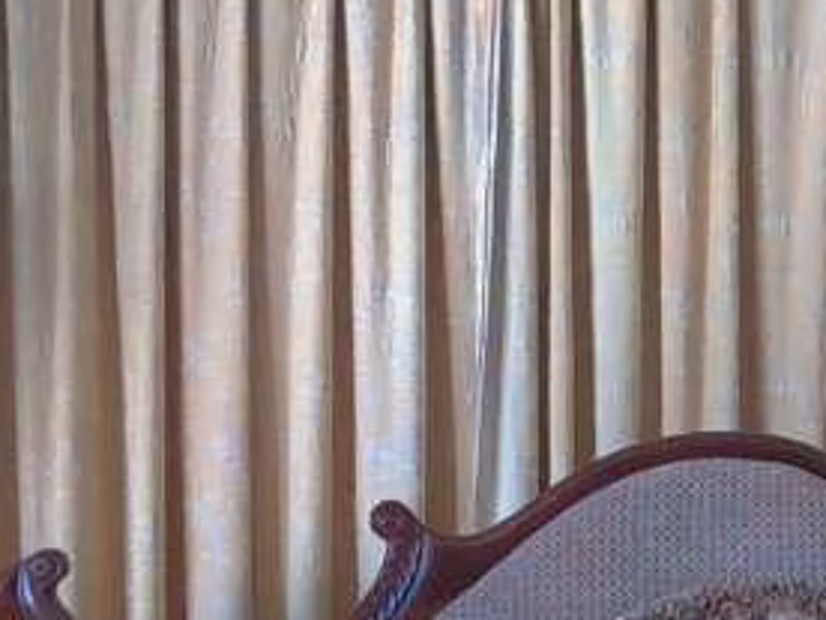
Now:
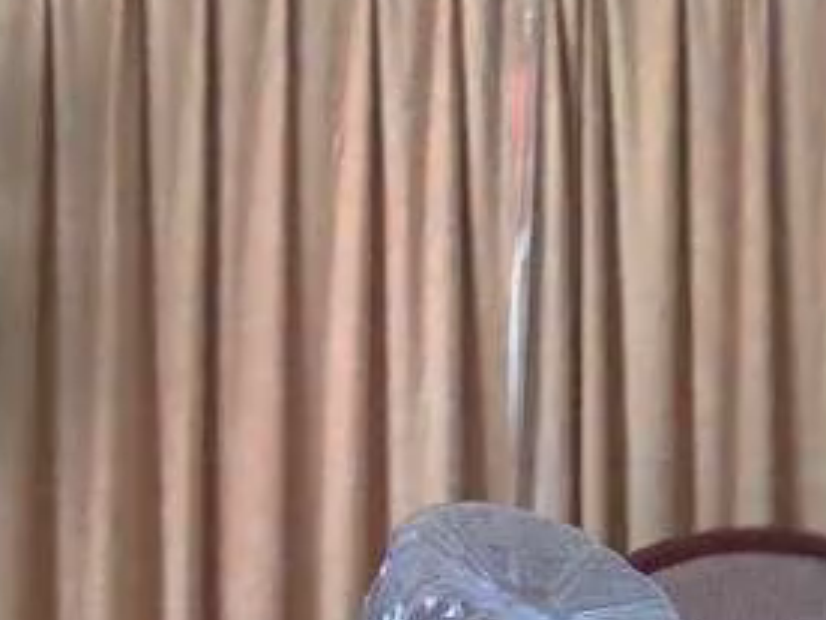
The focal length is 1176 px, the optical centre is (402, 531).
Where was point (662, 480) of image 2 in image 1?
[629, 389]
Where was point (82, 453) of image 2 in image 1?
[41, 366]
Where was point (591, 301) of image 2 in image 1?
[558, 209]
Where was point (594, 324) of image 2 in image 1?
[561, 234]
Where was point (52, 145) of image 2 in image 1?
[3, 46]
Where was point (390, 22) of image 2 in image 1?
out of view
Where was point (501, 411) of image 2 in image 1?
[467, 322]
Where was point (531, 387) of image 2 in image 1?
[497, 297]
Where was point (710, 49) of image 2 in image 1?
out of view
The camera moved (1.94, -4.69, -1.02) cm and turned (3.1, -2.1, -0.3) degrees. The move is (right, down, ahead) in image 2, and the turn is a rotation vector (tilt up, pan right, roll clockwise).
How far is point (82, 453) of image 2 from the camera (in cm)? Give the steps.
In image 1: (41, 366)
Lens distortion: small
Corrected for the turn = (41, 366) rotated by (-3.1, 2.1, 0.3) degrees = (90, 430)
Parallax in y = 430 − 453 = -23 px
Pixels from centre = 430 − 531 = -101 px
Depth = (focal length × move down − pixels from centre × move ahead) / parallax = (1176 × (-4.69) − (-101) × (-1.02)) / (-23) = (-5515.44 − 103.02) / (-23) = -5618.46 / (-23) = 244.3 cm
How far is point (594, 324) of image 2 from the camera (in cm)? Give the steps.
In image 1: (561, 234)
Lens distortion: small
Corrected for the turn = (561, 234) rotated by (-3.1, 2.1, 0.3) degrees = (604, 300)
Parallax in y = 300 − 324 = -24 px
Pixels from centre = 300 − 531 = -231 px
Depth = (focal length × move down − pixels from centre × move ahead) / parallax = (1176 × (-4.69) − (-231) × (-1.02)) / (-24) = (-5515.44 − 235.62) / (-24) = -5751.06 / (-24) = 239.6 cm
